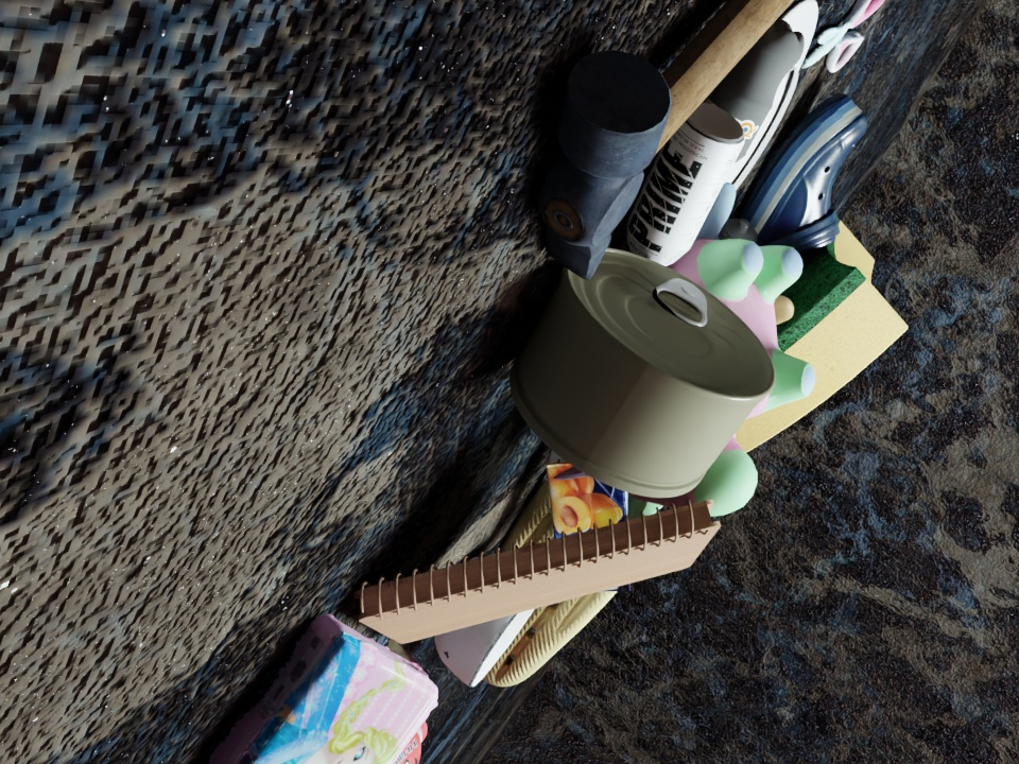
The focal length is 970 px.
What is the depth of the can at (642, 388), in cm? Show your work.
Opposite edges: (540, 318), (732, 435)
Physical size ≈ 12.3 cm
Size in pixels = sqrt((732 - 540)^2 + (435 - 318)^2) = 225 px
Depth = focal length * physical size / size in pixels = 970 * 12.3 / 225 = 53.0 cm
